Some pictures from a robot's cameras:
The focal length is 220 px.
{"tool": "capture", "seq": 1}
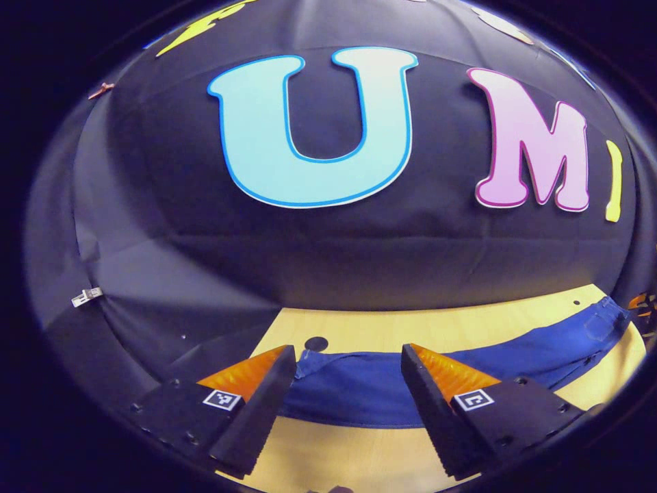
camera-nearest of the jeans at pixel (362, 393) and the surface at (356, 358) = the jeans at pixel (362, 393)
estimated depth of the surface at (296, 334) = 51 cm
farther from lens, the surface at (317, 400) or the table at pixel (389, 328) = the table at pixel (389, 328)
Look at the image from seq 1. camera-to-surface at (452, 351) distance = 37 cm
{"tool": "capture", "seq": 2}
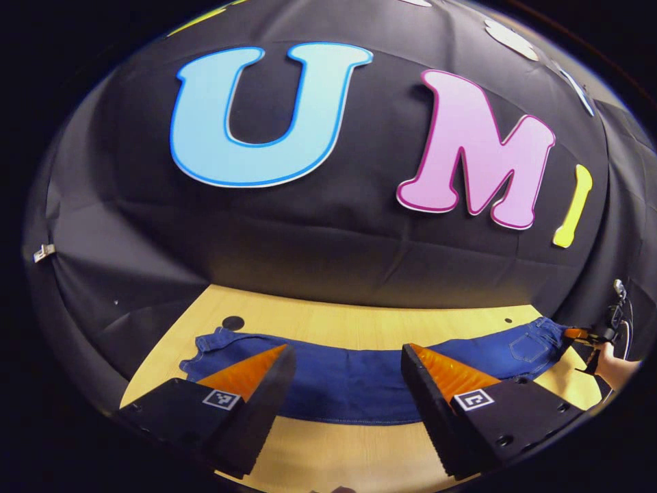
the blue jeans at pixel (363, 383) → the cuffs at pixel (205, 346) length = 30 cm
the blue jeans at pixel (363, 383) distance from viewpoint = 33 cm
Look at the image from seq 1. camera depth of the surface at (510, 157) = 24 cm
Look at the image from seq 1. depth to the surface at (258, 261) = 45 cm
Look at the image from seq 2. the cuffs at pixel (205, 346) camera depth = 32 cm
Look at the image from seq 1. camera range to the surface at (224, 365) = 51 cm
